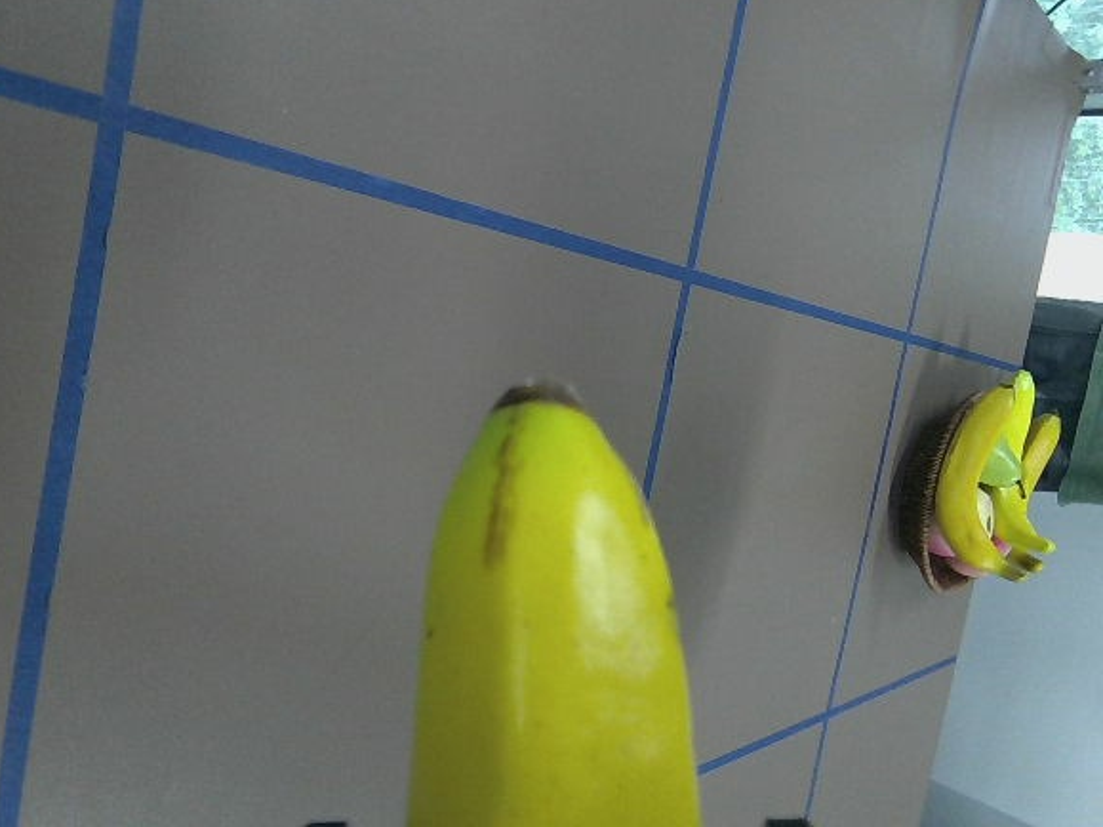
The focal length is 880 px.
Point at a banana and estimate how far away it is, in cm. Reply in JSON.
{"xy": [555, 721], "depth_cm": 11.4}
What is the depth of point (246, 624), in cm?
41.4
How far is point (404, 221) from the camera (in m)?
0.44
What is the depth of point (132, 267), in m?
0.35
